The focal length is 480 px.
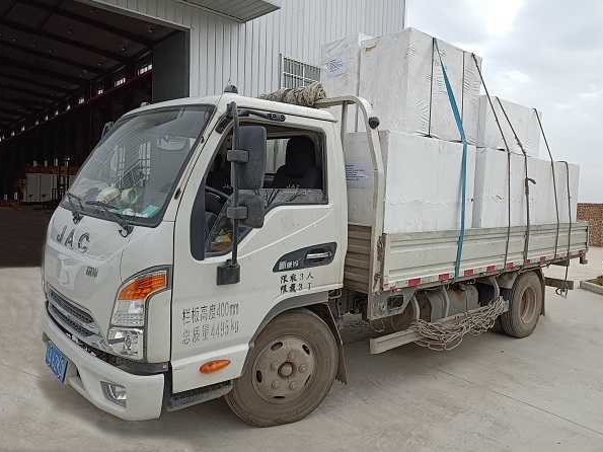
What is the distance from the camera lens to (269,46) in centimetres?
934

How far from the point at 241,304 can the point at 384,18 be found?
422 inches

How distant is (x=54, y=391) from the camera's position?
3.92m

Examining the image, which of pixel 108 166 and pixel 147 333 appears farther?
pixel 108 166

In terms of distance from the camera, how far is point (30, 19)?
40.6 ft

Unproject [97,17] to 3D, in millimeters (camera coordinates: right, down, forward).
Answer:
(-4638, -4749, 11153)

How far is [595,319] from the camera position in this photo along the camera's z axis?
7.35m

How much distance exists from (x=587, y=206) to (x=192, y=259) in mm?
21561

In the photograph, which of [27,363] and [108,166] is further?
[27,363]

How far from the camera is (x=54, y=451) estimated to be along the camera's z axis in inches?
122

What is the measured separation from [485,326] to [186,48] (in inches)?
253

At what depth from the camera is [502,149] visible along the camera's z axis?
5.34 meters

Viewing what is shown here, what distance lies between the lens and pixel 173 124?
327 centimetres

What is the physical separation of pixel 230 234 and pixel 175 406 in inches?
42.9

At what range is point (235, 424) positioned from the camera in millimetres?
3521

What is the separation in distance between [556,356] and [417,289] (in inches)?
95.7

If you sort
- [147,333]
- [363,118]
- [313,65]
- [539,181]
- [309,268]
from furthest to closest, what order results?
[313,65] → [539,181] → [363,118] → [309,268] → [147,333]

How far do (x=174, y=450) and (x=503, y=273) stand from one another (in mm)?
4121

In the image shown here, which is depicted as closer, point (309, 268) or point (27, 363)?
point (309, 268)

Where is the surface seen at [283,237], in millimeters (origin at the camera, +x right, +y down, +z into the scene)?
(-124, 80, 3317)

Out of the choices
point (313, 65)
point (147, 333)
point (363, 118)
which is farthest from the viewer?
point (313, 65)

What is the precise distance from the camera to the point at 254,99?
10.8 ft

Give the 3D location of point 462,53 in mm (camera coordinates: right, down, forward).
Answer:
(1629, -1746, 4838)
